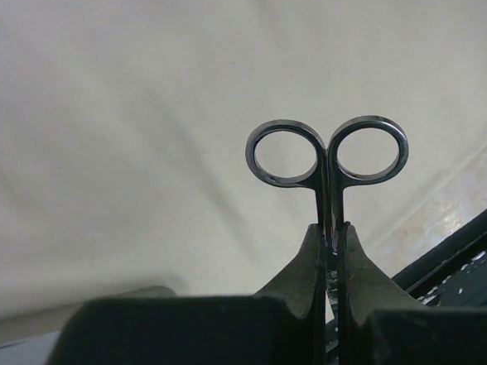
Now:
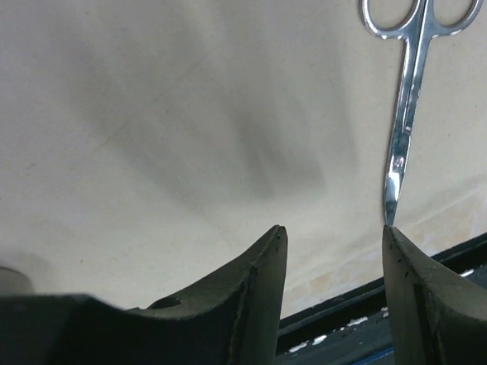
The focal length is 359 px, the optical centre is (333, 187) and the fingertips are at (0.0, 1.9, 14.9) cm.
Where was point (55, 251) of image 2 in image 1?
[185, 270]
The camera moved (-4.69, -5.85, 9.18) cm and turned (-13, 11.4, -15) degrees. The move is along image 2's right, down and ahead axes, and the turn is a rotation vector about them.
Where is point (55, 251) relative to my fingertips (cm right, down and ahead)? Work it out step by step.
Same point in image 1: (185, 270)
Lens distortion: small
Without the rotation = (185, 270) rotated by (13, -11.4, 15) degrees = (88, 138)
Parallax in y = 138 - 251 = -113 px
Pixels from centre = 138 - 187 = -49 px
Depth = (focal length * move down - pixels from centre * move ahead) / parallax = (359 * (-5.85) - (-49) * 9.18) / (-113) = (-2100.15 - (-449.82)) / (-113) = -1650.33 / (-113) = 14.6 cm
Right of the camera ≈ -11.5 cm
Down from the camera ≈ 2.6 cm
Offset = (right, down, depth) - fingertips = (-11.5, 2.6, 14.6) - (0.0, 1.9, 14.9) = (-11.5, 0.7, -0.3) cm
Between the fingers? no
